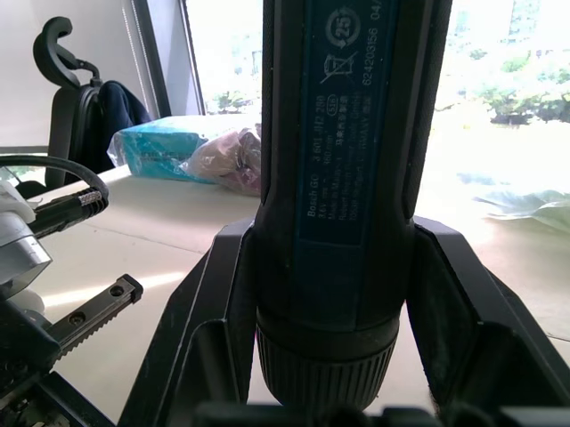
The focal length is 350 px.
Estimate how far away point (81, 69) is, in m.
0.851
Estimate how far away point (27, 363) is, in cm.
11.3
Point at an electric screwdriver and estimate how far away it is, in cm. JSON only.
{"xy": [353, 66], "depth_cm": 5.9}
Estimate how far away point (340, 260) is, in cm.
7.1
